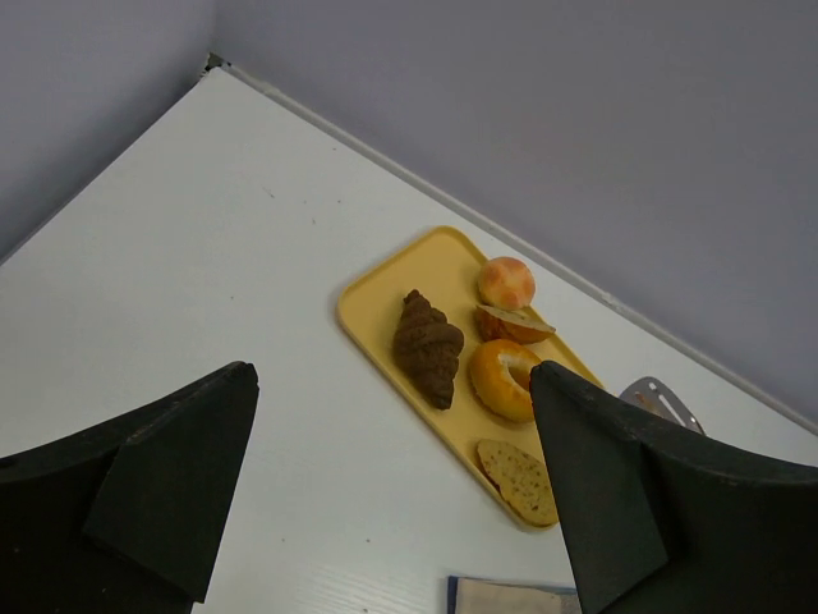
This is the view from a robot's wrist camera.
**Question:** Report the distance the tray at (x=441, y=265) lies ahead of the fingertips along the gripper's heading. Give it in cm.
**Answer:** Roughly 32.6 cm ahead of the tips.

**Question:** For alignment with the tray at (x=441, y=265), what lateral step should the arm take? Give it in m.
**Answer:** Looks like 0.040 m right.

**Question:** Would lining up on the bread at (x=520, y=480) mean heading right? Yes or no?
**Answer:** yes

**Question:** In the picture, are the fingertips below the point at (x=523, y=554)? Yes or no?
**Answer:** No.

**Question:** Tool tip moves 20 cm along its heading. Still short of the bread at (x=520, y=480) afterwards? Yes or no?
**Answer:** no

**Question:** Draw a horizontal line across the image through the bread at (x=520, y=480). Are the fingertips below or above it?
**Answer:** In the image, the fingertips are above the bread at (x=520, y=480).

